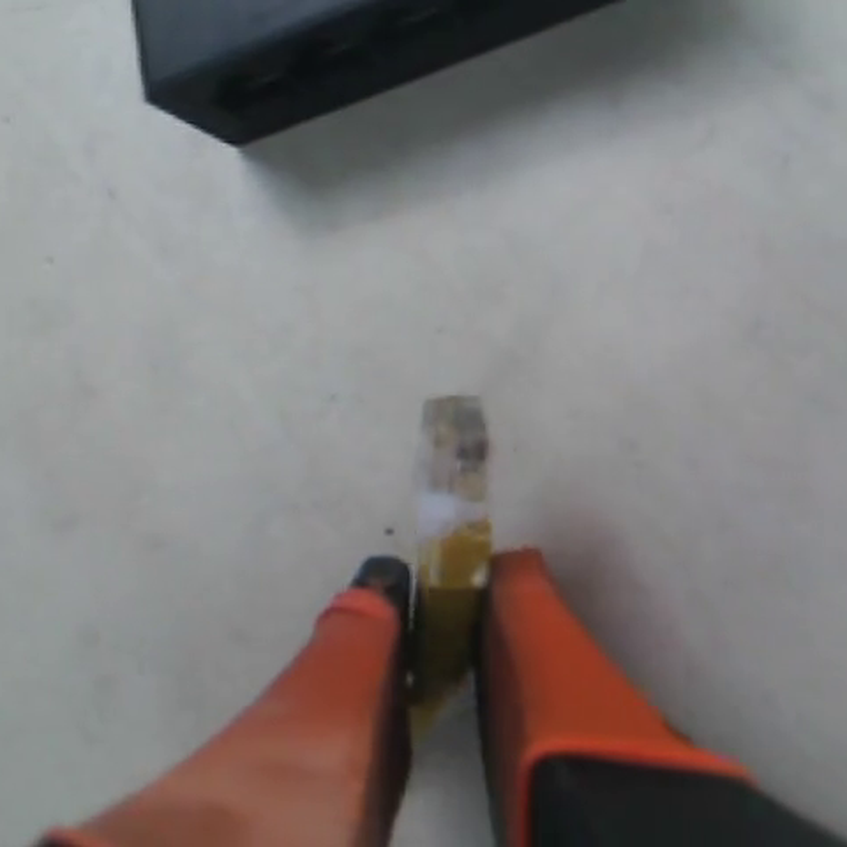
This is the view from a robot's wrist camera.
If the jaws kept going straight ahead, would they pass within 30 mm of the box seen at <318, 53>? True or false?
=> False
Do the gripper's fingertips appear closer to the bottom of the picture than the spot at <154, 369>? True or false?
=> True
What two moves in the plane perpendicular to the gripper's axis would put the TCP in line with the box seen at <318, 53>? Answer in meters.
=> 0.02 m to the left and 0.07 m up
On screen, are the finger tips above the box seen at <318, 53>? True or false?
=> False
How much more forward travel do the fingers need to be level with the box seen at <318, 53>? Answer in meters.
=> ~0.04 m
